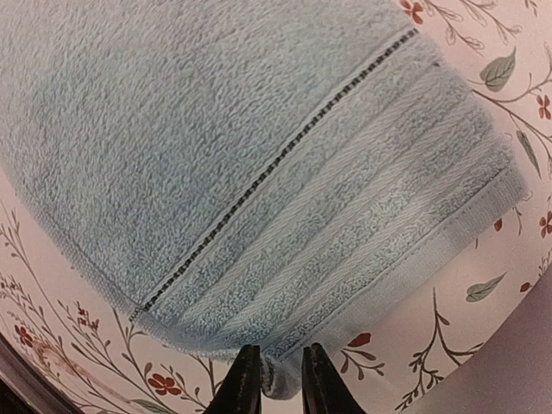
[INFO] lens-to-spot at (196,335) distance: 4.4 inches
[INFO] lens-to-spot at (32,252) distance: 4.2 inches
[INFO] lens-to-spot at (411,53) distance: 3.4 inches
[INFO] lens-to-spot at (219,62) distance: 3.5 inches
